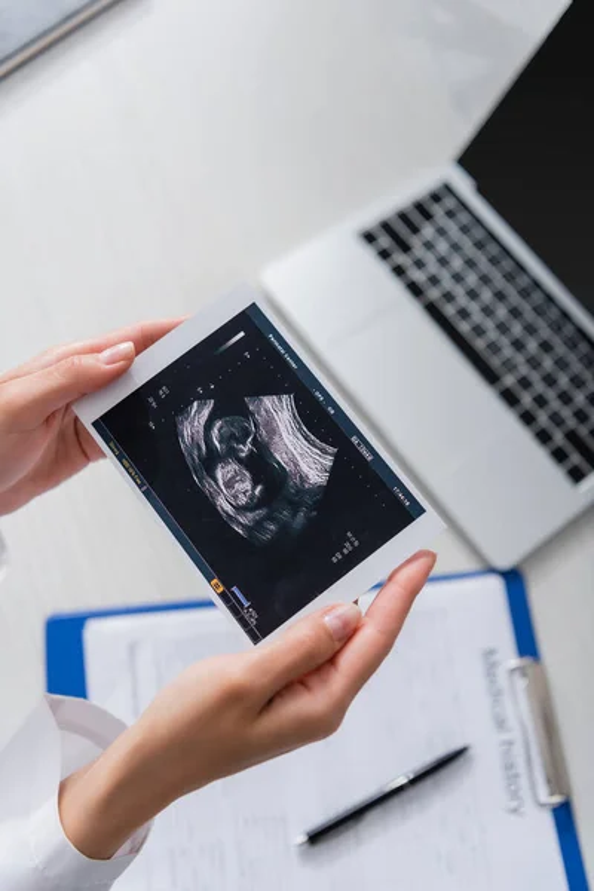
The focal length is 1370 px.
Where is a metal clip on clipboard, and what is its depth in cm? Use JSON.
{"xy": [539, 732], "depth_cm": 87.5}
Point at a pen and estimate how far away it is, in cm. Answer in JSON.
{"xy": [379, 796], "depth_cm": 84.9}
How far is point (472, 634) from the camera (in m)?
0.894
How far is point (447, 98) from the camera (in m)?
1.049
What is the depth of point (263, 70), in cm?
104.9
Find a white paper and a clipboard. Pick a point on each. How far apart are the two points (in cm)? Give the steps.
White paper: pixel (354, 764), depth: about 86.2 cm
Clipboard: pixel (519, 677), depth: about 88.6 cm
Difference across the image: about 11.9 cm
Depth difference = 88.6 - 86.2 = 2.4 cm
Total distance = sqrt(difference across the image^2 + depth difference^2) = sqrt(11.9^2 + 2.4^2) = 12.1 cm
